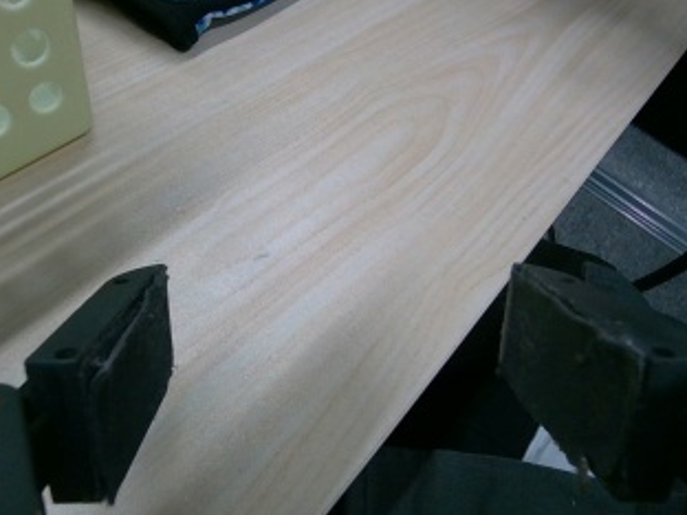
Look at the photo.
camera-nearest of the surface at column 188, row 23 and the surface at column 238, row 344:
The surface at column 238, row 344
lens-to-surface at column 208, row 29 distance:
18.5 cm
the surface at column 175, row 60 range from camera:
17.2 cm
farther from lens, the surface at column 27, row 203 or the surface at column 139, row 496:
The surface at column 27, row 203
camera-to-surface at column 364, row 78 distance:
19.4 cm
